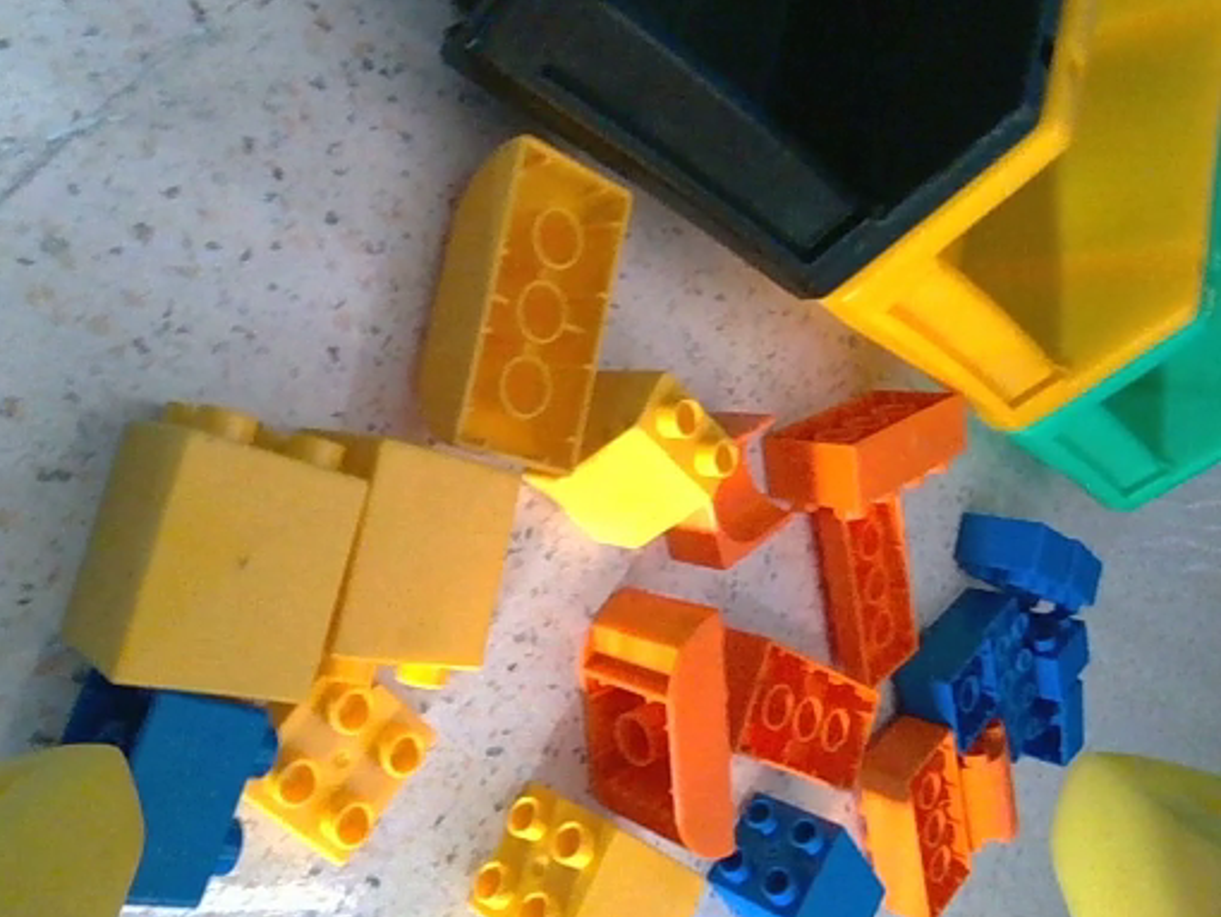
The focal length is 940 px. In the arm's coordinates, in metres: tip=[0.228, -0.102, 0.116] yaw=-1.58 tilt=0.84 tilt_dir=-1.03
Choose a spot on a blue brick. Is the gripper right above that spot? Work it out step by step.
Blue brick: at (796, 887)
Spot straight below the gripper: (271, 645)
Gap right in the image ≈ 0.150 m
Gap up in the image ≈ -0.097 m
Image right, in the arm's axes = (cos(yaw), sin(yaw)) = (cos(-1.58), sin(-1.58)) = (-0.009, -1.000)
Image up, in the arm's axes = (-sin(yaw), cos(yaw)) = (1.000, -0.009)
Move = gap right × image right + gap up × image up = 0.150 × (-0.009, -1.000) + (-0.097) × (1.000, -0.009) = (-0.098, -0.149) m
New position = tip + move = (0.228, -0.102) + (-0.098, -0.149) = (0.130, -0.251) m
Length of the move = √((-0.098)² + (-0.149)²) = 0.178 m
Lined up (within 0.02 m)? 0.178 ≥ 0.02, so no
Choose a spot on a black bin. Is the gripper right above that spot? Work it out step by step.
Black bin: at (819, 46)
Spot straight below the gripper: (271, 645)
Gap right in the image ≈ 0.163 m
Gap up in the image ≈ 0.135 m
Image right, in the arm's axes = (cos(yaw), sin(yaw)) = (cos(-1.58), sin(-1.58)) = (-0.009, -1.000)
Image up, in the arm's axes = (-sin(yaw), cos(yaw)) = (1.000, -0.009)
Move = gap right × image right + gap up × image up = 0.163 × (-0.009, -1.000) + 0.135 × (1.000, -0.009) = (0.134, -0.164) m
New position = tip + move = (0.228, -0.102) + (0.134, -0.164) = (0.362, -0.266) m
Length of the move = √(0.134² + (-0.164)²) = 0.212 m
Lined up (within 0.02 m)? 0.212 ≥ 0.02, so no
